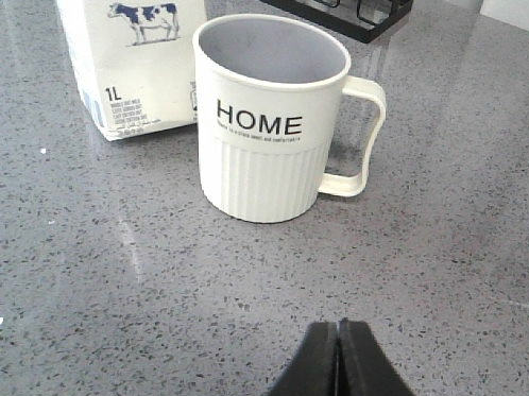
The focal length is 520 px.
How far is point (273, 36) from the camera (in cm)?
31.2
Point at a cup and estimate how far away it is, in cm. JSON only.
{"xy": [249, 130], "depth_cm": 26.8}
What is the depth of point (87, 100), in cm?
33.4
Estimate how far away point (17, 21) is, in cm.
42.9
